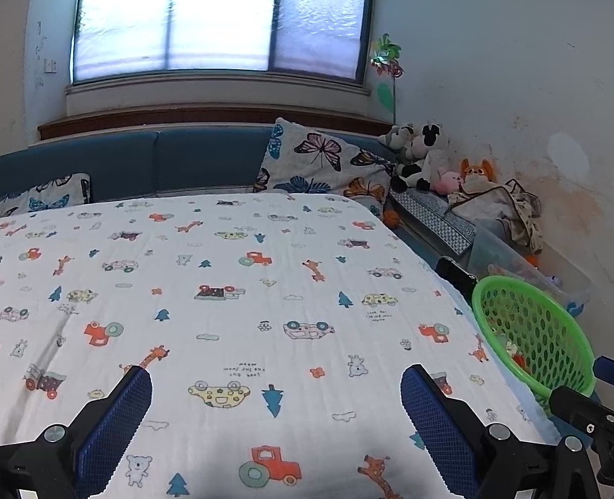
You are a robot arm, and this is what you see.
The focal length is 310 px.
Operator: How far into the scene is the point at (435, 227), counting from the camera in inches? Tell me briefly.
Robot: Somewhere near 47.2 inches.
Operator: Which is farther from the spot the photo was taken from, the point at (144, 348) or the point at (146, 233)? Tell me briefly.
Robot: the point at (146, 233)
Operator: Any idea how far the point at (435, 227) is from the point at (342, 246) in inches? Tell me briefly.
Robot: Straight line: 33.4 inches.
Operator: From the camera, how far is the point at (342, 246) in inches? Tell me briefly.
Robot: Estimated at 19.7 inches.
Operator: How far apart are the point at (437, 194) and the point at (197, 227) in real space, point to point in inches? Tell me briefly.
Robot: My estimate is 45.0 inches.
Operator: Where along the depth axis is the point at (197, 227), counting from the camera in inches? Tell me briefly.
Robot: About 19.1 inches from the camera.
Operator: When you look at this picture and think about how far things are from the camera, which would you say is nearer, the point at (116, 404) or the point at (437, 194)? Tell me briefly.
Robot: The point at (116, 404) is closest.
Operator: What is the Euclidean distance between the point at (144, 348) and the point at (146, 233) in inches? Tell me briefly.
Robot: Estimated: 9.9 inches.
